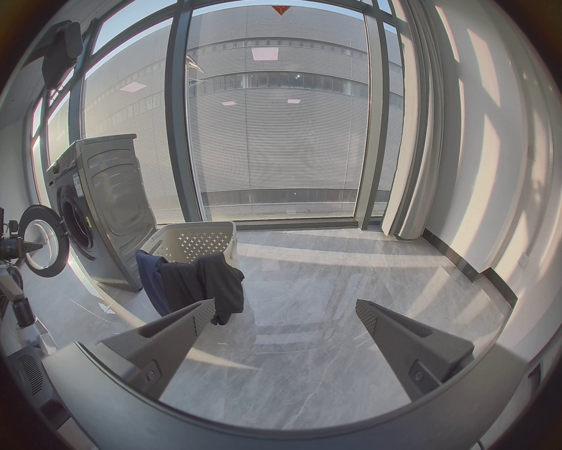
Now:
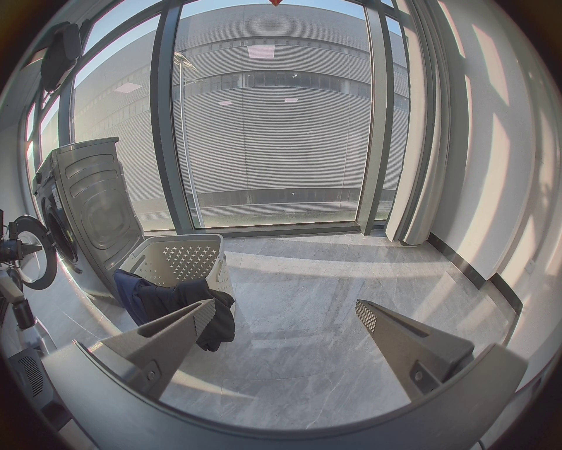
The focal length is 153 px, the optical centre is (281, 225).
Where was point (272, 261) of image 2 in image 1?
[276, 250]
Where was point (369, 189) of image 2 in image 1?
[366, 187]
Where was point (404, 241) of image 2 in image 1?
[399, 235]
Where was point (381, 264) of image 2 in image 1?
[377, 256]
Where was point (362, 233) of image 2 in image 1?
[359, 228]
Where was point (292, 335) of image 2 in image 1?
[294, 313]
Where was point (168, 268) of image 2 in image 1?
[182, 253]
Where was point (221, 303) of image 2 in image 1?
[234, 275]
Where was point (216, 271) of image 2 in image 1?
[230, 249]
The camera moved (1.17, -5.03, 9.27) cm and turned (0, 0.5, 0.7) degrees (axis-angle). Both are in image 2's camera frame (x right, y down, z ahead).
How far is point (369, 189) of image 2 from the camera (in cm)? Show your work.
Same point in image 1: (366, 187)
Lens distortion: too large to triangulate
Estimated depth ≈ 106.3 cm
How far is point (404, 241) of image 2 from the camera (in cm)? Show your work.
Same point in image 1: (399, 235)
Lens distortion: too large to triangulate
Estimated depth ≈ 100.5 cm
